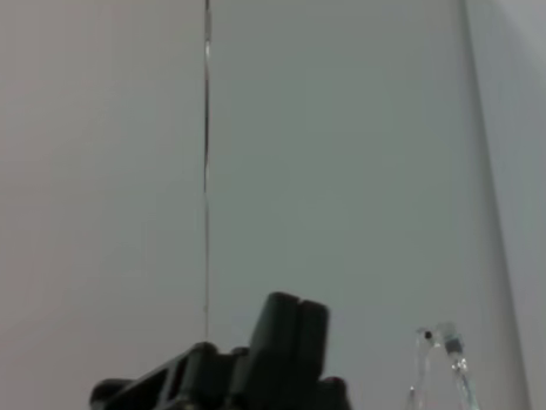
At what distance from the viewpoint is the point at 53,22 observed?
2.936 ft

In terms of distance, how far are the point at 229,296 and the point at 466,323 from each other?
11.27 inches

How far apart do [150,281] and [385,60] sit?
0.419 m

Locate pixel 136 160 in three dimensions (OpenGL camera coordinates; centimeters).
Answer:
(-16.1, 5.3, -85.9)

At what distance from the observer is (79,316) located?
2.595 feet

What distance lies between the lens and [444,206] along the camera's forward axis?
0.892 meters

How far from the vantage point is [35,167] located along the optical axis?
842mm

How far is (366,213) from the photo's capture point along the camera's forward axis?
87.4 cm

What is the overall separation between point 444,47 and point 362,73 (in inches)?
4.96

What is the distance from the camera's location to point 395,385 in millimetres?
806

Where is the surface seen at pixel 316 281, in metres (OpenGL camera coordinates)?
(0.051, -0.090, -0.838)

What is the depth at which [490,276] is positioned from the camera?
869 millimetres

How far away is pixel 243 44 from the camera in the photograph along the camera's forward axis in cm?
91.6

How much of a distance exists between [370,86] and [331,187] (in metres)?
0.151

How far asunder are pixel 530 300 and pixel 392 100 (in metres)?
0.309

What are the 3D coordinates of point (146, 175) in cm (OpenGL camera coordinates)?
(-15.0, 3.5, -85.5)

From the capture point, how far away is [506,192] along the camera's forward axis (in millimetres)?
854

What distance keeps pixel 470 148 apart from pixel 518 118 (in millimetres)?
106
